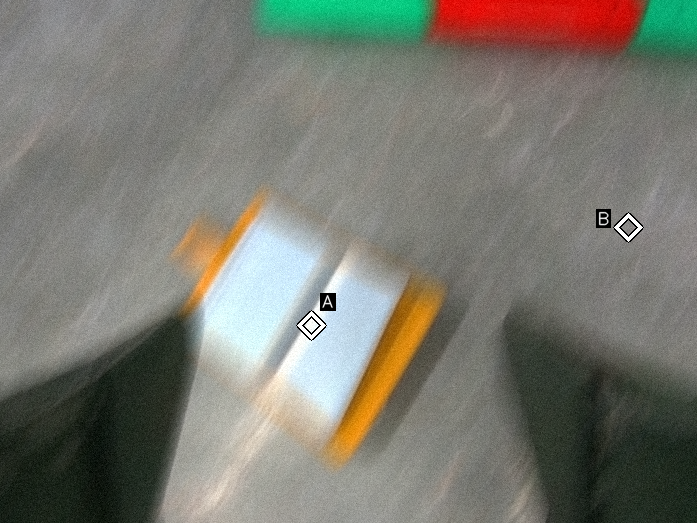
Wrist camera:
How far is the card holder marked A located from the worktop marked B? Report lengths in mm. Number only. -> 198
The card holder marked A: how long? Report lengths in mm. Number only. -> 91
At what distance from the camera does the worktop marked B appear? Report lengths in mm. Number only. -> 314
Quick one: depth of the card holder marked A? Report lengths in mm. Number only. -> 333
